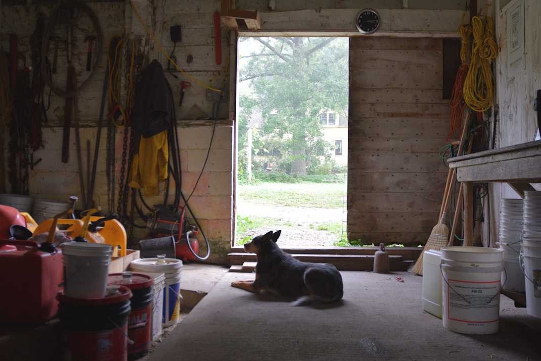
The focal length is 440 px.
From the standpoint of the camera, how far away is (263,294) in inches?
150

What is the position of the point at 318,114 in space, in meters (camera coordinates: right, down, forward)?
(1.80, -2.50, 16.72)

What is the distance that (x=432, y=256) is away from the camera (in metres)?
3.12

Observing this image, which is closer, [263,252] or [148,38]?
[263,252]

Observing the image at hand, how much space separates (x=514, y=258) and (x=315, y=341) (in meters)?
1.54

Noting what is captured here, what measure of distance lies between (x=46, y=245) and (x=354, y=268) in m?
3.57

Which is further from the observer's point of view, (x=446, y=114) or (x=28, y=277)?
(x=446, y=114)

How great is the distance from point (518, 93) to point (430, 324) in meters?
2.75

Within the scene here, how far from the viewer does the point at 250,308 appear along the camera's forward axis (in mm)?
3336

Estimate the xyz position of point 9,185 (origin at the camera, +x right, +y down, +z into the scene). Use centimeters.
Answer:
(-332, 6, 556)

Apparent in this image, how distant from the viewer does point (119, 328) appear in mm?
2175

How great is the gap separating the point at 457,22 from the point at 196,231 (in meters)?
4.11

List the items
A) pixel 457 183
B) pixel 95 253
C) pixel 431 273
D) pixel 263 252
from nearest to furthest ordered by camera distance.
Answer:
1. pixel 95 253
2. pixel 431 273
3. pixel 263 252
4. pixel 457 183

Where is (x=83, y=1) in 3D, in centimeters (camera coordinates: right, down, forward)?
(-238, -227, 563)

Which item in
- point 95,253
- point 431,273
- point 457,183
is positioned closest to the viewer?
point 95,253

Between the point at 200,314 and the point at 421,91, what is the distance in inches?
160

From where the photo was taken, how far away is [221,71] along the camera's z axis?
218 inches

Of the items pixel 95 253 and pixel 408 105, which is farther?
pixel 408 105

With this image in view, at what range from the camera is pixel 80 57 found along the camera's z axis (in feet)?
18.5

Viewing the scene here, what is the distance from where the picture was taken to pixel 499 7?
193 inches

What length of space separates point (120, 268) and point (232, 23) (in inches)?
125

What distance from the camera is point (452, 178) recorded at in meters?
5.11

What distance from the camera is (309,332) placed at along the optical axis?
9.04 ft
